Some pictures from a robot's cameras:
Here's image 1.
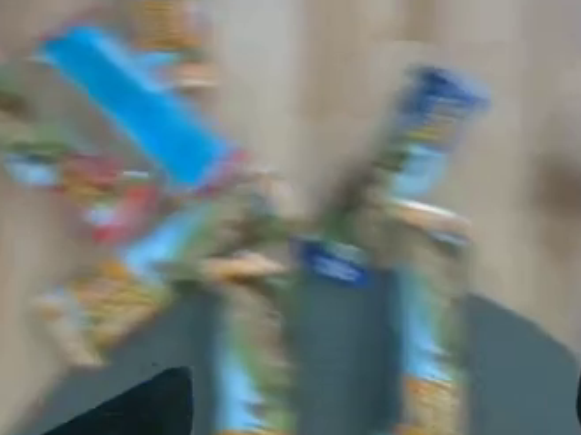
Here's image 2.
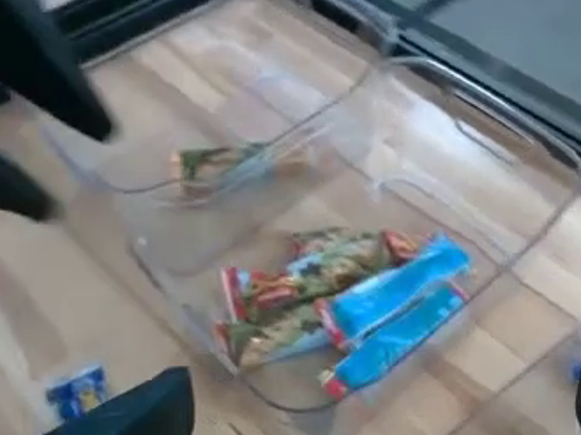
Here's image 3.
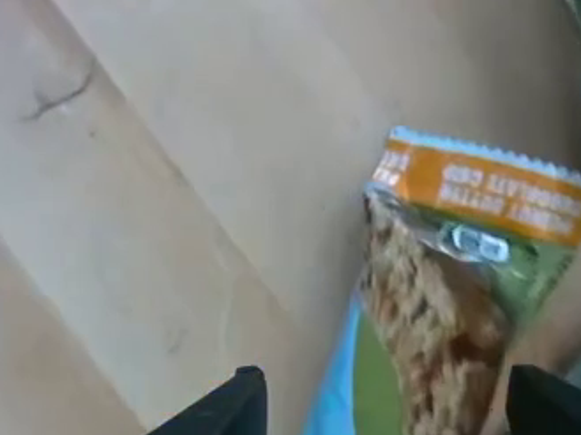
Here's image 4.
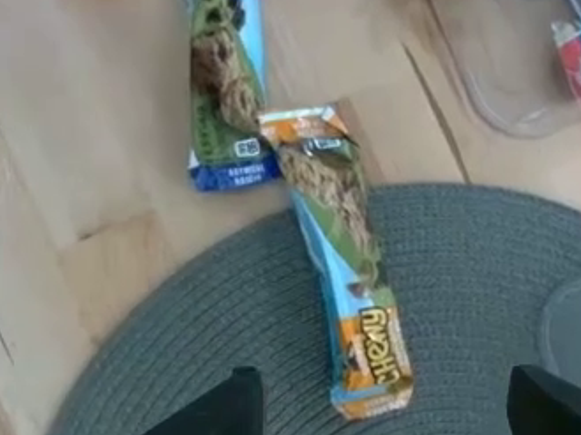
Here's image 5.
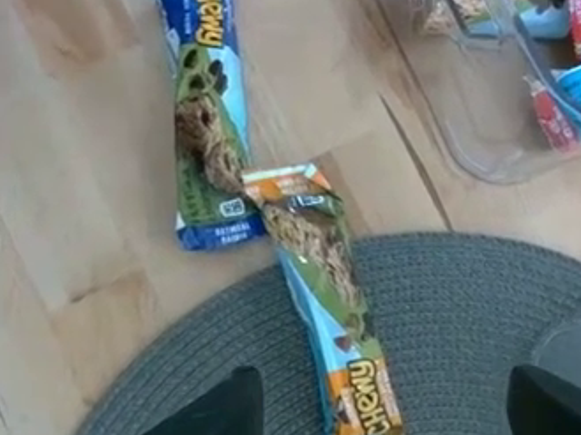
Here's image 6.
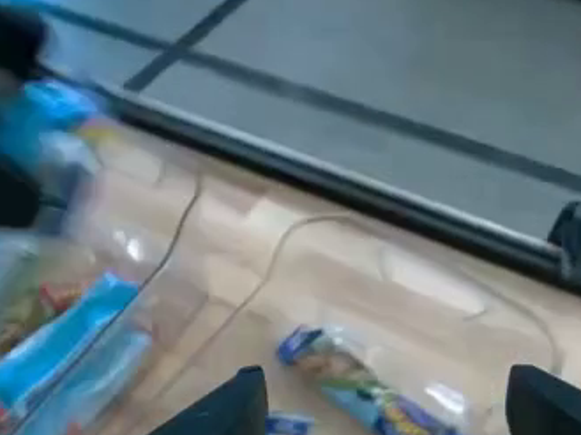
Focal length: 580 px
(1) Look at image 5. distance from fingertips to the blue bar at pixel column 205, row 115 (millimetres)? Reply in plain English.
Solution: I'd put it at 180 mm.
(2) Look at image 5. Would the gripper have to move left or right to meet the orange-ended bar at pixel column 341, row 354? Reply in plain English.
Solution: Left, as far as I can tell.
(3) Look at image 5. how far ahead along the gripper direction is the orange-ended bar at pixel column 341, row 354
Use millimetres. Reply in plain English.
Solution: The orange-ended bar at pixel column 341, row 354: 121 mm.
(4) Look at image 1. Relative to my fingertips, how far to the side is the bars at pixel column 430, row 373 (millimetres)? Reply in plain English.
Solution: It's 28 mm right.
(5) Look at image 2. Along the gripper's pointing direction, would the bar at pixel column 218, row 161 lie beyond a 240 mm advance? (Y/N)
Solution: Y
